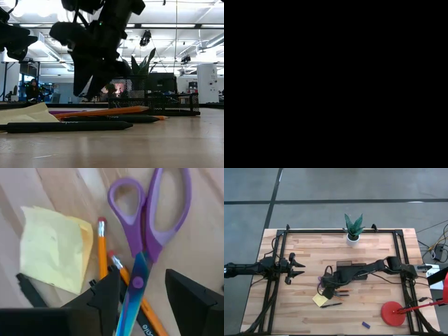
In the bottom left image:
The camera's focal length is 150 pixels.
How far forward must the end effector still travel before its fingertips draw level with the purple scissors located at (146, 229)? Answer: Roughly 3.7 centimetres ahead of the tips.
